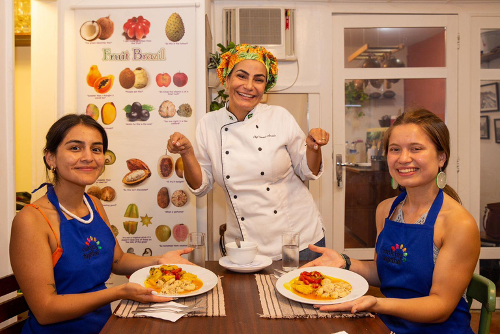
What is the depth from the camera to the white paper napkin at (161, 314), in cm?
112.3
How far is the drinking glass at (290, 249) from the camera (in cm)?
152.3
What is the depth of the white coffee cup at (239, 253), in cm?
154.5
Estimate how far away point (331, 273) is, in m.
1.327
